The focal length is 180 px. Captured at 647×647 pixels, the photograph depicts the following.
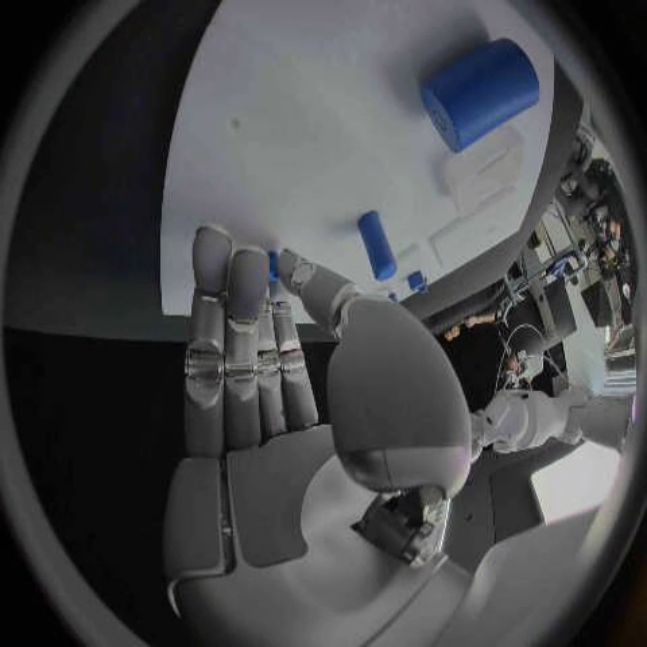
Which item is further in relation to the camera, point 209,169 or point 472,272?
point 472,272

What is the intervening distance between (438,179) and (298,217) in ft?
0.374

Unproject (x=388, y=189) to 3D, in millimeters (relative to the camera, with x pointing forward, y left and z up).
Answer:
(113, -52, 78)

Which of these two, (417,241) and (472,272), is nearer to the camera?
(417,241)

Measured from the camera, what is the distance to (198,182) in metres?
0.075

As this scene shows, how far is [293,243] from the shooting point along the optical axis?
14.1 centimetres

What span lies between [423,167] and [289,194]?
9.7 cm

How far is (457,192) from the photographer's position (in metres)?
0.098

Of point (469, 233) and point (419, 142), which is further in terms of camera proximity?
point (469, 233)

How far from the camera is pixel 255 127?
0.064 m

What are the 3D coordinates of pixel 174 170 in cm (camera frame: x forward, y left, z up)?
(6.3, 7.5, 6.4)

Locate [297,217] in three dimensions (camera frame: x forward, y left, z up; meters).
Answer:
(0.120, 0.015, 0.060)

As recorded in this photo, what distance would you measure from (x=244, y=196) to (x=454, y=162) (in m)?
0.148

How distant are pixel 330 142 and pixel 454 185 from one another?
0.097 meters

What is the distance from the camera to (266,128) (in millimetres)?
67

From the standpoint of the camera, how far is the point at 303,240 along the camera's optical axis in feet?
0.466

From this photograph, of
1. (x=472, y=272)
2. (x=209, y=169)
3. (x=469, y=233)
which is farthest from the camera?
(x=472, y=272)

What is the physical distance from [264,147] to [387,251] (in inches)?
3.53

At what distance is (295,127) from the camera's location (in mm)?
70

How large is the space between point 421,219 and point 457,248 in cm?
10.6

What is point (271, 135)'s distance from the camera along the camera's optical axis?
70 mm

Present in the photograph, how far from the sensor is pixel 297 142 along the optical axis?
0.251 ft

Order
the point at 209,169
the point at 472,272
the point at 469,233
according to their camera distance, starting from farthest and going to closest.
the point at 472,272 > the point at 469,233 > the point at 209,169
